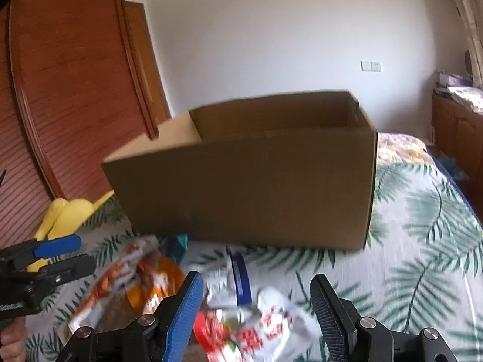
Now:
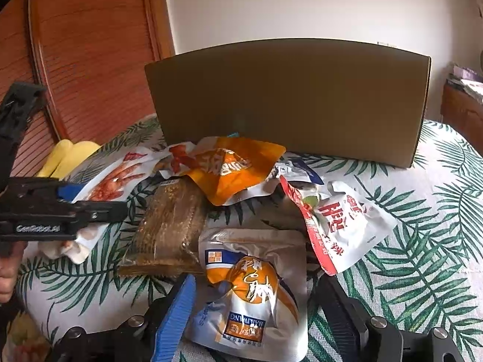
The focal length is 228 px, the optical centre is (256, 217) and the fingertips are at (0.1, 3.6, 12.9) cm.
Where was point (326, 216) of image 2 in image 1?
[240, 341]
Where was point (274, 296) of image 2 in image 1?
out of view
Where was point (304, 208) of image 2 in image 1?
[215, 340]
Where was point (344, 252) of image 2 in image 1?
out of view
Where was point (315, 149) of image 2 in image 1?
[263, 239]
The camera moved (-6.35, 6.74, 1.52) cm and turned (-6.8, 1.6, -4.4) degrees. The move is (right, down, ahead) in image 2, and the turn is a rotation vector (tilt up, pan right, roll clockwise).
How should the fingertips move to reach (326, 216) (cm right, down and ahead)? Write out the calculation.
Match in image 1: (240, 341)
Lens distortion: large, but it has little effect on this depth
Corrected for the turn = (240, 341) rotated by (6.8, -1.6, 4.4) degrees = (227, 307)
Shift in x = 227 - 326 = -99 px
Pixels from centre = 227 - 256 = -29 px
Depth = (focal length * move right - pixels from centre * move ahead) / shift = (228 * (-6.35) - (-29) * 1.52) / (-99) = (-1447.8 - (-44.08)) / (-99) = -1403.72 / (-99) = 14.2 cm
Right of the camera = (x - centre x) * depth / focal length = (326 - 256) * 14.2 / 228 = 4.4 cm
Down from the camera = (y - centre y) * depth / focal length = (216 - 217) * 14.2 / 228 = -0.1 cm
From the fingertips = (right, down, depth) - fingertips = (4.4, -0.1, 14.2) - (0.1, 3.6, 12.9) = (4.3, -3.7, 1.3) cm
If I closed now, would that point be between the fingertips? no
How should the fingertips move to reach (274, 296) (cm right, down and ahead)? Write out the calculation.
Match in image 1: out of view, so can't triangulate
Estimated depth ~ 10.9 cm
Right of the camera = (x - centre x) * depth / focal length = (274 - 256) * 10.9 / 228 = 0.9 cm
Down from the camera = (y - centre y) * depth / focal length = (296 - 217) * 10.9 / 228 = 3.8 cm
From the fingertips = (right, down, depth) - fingertips = (0.9, 3.8, 10.9) - (0.1, 3.6, 12.9) = (0.8, 0.2, -2.0) cm
If I closed now, would that point be between the fingertips? yes
